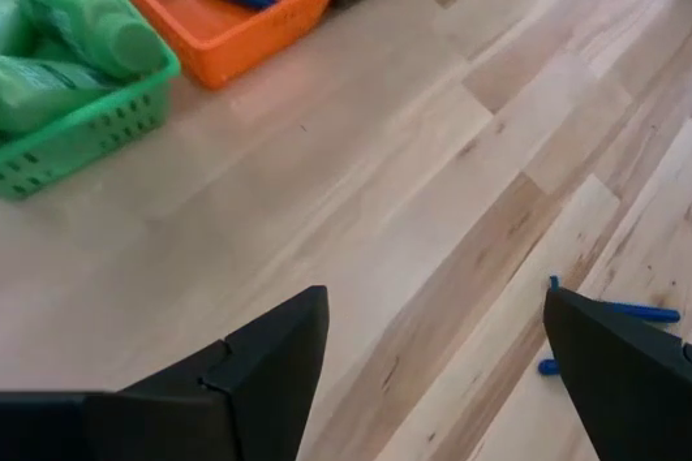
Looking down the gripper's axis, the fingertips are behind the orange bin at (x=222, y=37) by 0.143 meters.
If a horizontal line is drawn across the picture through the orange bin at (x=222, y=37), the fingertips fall below it.
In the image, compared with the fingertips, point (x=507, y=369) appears lower.
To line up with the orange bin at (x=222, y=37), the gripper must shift left.
